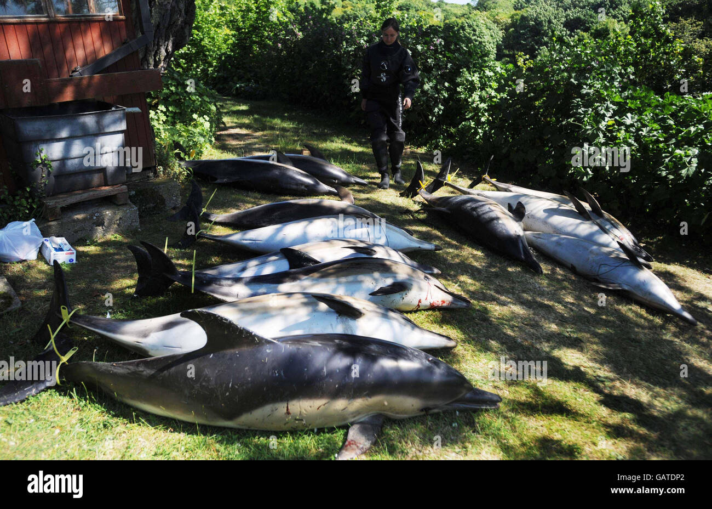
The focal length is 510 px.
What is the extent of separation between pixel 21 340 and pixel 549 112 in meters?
7.93

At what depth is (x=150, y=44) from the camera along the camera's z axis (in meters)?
6.58

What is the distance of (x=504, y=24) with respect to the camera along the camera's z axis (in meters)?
38.2

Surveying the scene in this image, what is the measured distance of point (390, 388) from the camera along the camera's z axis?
10.8ft

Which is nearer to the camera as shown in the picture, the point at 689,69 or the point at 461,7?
the point at 689,69

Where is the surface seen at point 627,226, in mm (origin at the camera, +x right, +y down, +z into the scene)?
(3815, -397, 7160)

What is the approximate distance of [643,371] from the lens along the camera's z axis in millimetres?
4246

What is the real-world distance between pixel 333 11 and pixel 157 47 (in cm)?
991

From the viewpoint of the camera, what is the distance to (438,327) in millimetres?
4555

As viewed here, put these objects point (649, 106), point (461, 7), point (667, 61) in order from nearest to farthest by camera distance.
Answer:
point (649, 106) < point (667, 61) < point (461, 7)

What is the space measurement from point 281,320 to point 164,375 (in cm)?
88

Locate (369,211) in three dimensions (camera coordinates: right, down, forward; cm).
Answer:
(17, -54, 643)

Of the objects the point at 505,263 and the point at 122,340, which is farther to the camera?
the point at 505,263

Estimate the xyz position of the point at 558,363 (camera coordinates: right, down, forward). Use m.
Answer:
(1.70, 0.91, 4.26)

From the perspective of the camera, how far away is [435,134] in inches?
421

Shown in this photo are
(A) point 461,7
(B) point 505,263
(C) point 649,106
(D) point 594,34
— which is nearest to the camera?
(B) point 505,263

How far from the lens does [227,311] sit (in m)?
3.68

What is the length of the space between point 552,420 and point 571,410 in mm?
220

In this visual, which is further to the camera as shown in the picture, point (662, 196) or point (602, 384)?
point (662, 196)

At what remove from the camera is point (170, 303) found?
4422 millimetres

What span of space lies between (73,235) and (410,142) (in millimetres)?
7206

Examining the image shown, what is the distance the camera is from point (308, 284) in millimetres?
4297

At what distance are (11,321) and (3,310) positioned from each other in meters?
0.14
